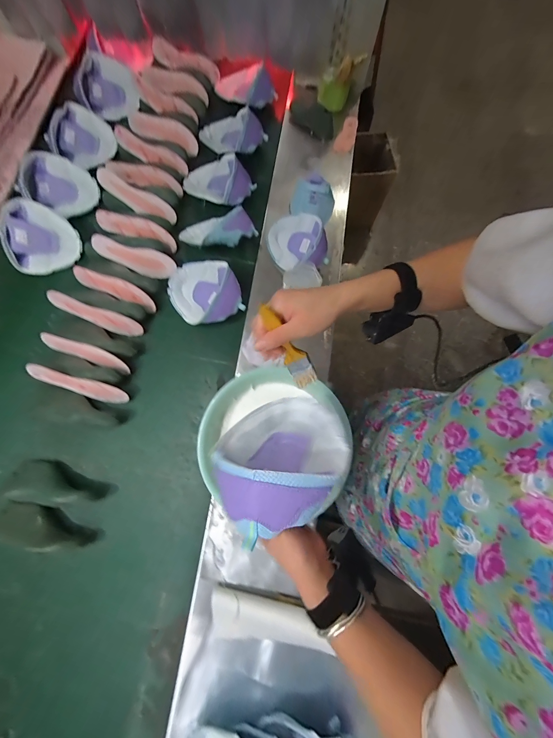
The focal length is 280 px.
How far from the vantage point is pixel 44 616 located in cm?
62.8

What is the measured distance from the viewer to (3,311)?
0.788 meters

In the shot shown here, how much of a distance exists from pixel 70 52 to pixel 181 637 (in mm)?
1769

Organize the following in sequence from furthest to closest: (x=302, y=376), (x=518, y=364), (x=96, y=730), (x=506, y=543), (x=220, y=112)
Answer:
(x=220, y=112), (x=96, y=730), (x=302, y=376), (x=518, y=364), (x=506, y=543)

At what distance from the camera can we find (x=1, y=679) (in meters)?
0.591

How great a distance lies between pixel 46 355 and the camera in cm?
73.9

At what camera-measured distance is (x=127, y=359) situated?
0.737 m

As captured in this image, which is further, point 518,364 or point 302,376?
point 302,376

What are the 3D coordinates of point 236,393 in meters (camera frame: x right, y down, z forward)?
(-0.090, 0.054, 0.619)

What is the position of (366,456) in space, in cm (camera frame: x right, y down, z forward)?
(18.2, 17.7, 56.4)

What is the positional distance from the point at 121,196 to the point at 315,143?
607 millimetres

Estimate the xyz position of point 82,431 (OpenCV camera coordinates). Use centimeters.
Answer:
(-48.5, 15.7, 69.5)

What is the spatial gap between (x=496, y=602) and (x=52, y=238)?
1.120 metres

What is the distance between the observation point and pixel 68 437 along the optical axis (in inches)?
27.53

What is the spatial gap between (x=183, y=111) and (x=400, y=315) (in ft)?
3.299

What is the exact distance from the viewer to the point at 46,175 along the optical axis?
0.817 meters

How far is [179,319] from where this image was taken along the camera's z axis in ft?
2.521

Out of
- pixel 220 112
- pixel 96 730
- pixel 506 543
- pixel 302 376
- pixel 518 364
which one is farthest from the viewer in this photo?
pixel 220 112

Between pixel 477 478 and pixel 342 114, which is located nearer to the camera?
pixel 477 478

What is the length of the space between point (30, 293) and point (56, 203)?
29.0 cm

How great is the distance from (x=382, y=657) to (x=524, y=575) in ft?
0.652

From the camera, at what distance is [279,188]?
94.8cm

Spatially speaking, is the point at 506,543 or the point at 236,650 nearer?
the point at 506,543
